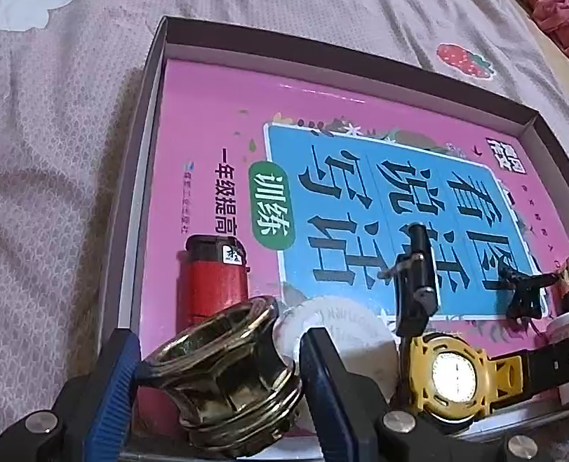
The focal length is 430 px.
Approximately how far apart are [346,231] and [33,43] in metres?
0.214

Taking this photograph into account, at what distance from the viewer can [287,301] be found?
0.171m

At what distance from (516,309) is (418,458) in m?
0.166

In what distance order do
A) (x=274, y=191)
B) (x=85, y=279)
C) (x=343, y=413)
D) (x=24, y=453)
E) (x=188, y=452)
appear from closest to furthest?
(x=24, y=453), (x=343, y=413), (x=188, y=452), (x=85, y=279), (x=274, y=191)

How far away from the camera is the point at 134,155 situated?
16.6cm

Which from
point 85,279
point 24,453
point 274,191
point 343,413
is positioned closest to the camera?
point 24,453

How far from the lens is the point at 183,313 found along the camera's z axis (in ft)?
0.500

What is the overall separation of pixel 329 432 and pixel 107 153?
0.512 feet

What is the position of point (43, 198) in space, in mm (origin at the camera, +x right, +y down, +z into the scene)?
(-101, -14, 161)

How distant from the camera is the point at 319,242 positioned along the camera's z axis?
19.3cm

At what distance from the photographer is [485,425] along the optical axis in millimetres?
156

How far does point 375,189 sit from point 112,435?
180 millimetres

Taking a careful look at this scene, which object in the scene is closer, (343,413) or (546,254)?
(343,413)

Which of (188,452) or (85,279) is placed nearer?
(188,452)

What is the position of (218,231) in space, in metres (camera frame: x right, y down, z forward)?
(-0.028, 0.000, 0.180)

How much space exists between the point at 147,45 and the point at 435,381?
244 millimetres

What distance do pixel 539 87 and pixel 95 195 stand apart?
0.498 m

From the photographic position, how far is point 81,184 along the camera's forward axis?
17.0cm

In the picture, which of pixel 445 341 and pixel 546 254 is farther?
pixel 546 254

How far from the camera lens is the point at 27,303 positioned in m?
0.138

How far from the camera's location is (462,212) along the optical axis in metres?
0.239

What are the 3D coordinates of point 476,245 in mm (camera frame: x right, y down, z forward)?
(109, 8, 226)

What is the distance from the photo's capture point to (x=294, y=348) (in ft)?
0.459
